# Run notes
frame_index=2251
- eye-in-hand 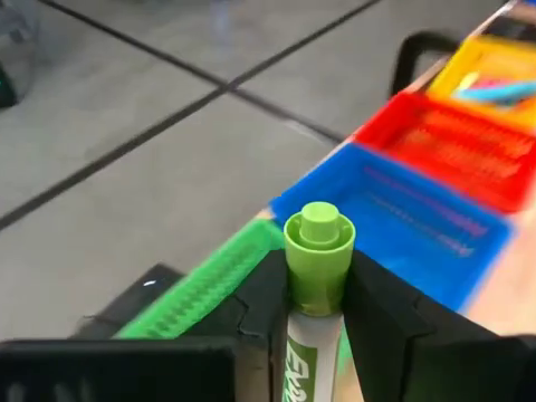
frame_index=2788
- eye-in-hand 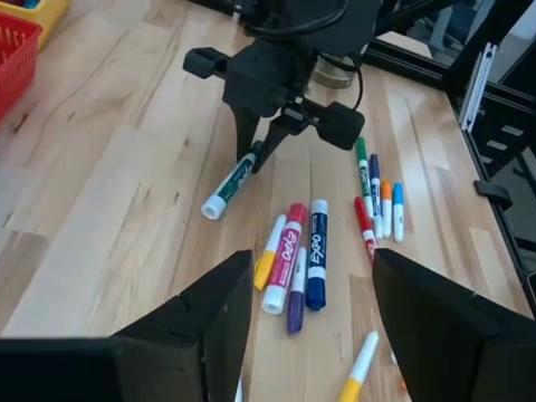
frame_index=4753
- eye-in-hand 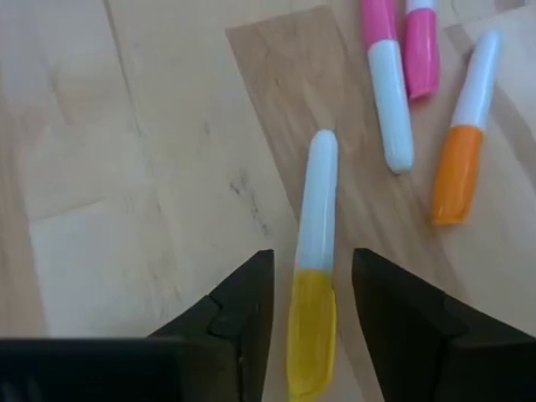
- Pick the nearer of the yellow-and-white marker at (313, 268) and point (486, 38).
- the yellow-and-white marker at (313, 268)
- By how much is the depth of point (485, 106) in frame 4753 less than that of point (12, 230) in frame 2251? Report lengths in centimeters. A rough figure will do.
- 140 cm
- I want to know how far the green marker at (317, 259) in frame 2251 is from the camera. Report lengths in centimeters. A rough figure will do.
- about 8 cm
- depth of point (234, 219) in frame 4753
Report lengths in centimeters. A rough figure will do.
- about 13 cm
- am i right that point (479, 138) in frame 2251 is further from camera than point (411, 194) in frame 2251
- yes
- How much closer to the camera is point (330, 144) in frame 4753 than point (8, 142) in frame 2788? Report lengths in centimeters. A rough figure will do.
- 21 cm
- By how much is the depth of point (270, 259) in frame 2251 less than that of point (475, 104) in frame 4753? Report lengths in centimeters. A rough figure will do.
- 3 cm
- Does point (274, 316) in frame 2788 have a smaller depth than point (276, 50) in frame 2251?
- yes
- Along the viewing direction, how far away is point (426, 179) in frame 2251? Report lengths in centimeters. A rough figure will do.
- about 30 cm
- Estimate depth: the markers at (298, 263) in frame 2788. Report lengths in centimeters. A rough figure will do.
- about 34 cm
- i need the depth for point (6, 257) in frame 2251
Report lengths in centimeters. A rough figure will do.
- about 144 cm
